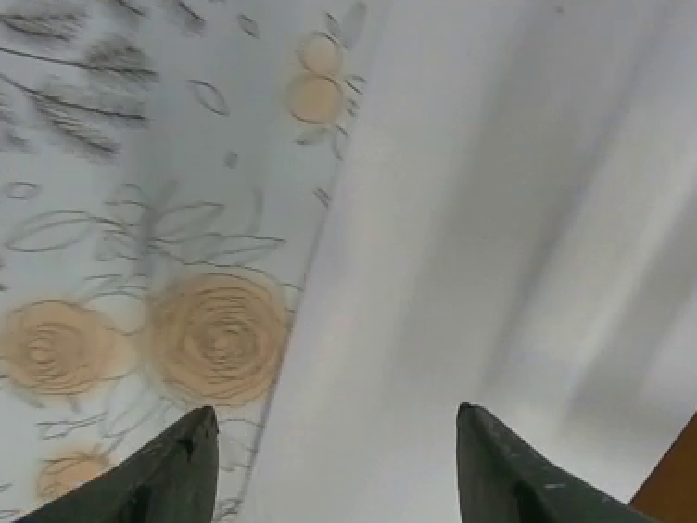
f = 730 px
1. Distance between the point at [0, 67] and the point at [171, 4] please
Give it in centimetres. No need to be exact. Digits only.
4
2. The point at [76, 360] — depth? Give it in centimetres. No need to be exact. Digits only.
18
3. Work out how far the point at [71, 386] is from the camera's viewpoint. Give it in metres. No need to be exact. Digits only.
0.18
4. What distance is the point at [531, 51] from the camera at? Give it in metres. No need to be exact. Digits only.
0.18
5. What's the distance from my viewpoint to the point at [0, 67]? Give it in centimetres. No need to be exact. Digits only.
16
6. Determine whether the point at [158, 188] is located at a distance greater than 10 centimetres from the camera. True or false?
True
